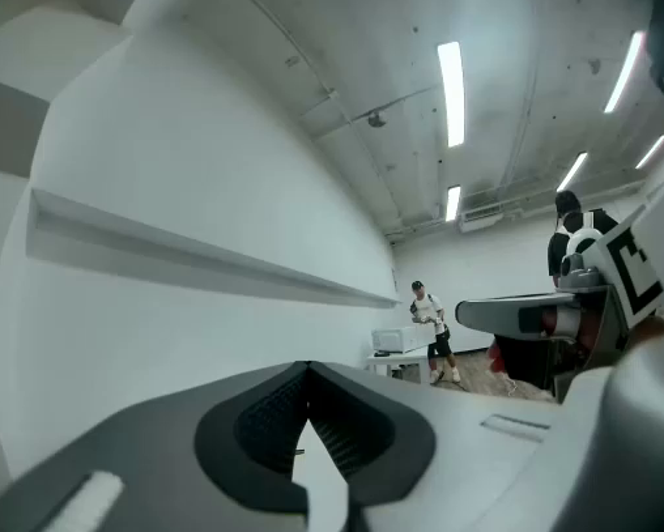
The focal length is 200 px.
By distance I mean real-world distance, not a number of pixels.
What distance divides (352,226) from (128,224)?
1.99 m

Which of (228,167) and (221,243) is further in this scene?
(228,167)

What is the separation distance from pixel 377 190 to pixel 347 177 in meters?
0.57

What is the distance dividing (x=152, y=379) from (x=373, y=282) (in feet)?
7.38

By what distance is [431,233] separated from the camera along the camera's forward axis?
4470mm

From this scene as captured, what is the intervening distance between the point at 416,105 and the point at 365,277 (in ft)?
6.29

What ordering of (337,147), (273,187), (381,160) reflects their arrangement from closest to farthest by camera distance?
1. (273,187)
2. (337,147)
3. (381,160)

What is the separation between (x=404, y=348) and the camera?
6.063 ft

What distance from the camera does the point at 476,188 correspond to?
3059mm

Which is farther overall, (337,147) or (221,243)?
(337,147)

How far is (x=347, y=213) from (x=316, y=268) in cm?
109.3

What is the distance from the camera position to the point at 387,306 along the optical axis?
3532mm

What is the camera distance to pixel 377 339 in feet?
6.92

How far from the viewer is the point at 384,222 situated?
3.76 m

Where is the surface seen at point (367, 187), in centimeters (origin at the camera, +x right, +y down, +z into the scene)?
(53.2, -112.7, 274.1)

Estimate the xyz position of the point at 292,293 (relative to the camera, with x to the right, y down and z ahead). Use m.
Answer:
(-0.245, 0.171, 1.193)

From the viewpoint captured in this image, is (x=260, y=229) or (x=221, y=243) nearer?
(x=221, y=243)

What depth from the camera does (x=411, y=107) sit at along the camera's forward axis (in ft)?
5.50

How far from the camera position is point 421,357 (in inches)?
66.17

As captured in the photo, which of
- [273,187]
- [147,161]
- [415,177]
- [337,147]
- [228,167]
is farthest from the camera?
[415,177]

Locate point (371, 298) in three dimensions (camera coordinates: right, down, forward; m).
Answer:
(0.559, 0.455, 2.733)

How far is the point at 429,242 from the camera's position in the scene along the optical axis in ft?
14.69

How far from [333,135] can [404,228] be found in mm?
2737
